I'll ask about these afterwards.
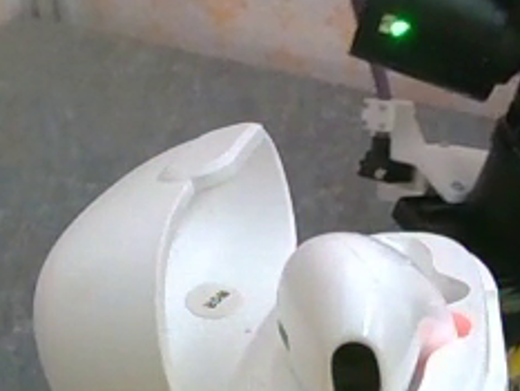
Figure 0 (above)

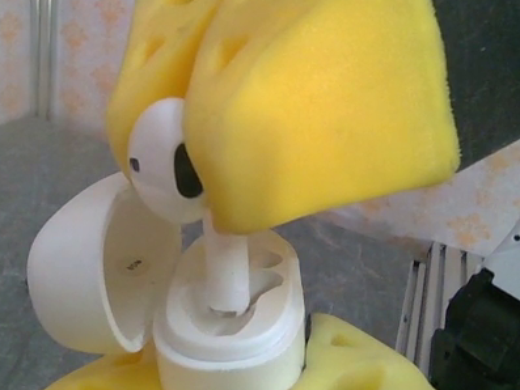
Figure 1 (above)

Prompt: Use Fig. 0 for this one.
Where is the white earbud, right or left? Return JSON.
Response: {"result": "right"}

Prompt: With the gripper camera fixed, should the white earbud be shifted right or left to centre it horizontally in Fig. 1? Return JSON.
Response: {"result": "right"}

